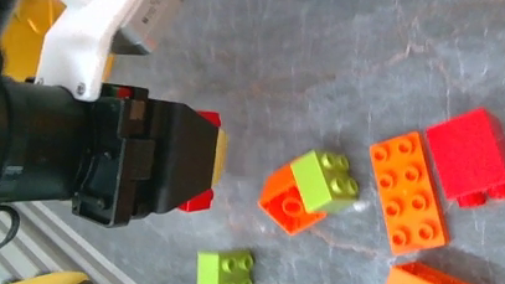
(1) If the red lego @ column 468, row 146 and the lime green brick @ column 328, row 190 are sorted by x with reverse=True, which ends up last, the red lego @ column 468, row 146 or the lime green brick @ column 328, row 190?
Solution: The lime green brick.
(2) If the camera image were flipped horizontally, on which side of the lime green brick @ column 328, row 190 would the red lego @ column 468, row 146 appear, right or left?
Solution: Left.
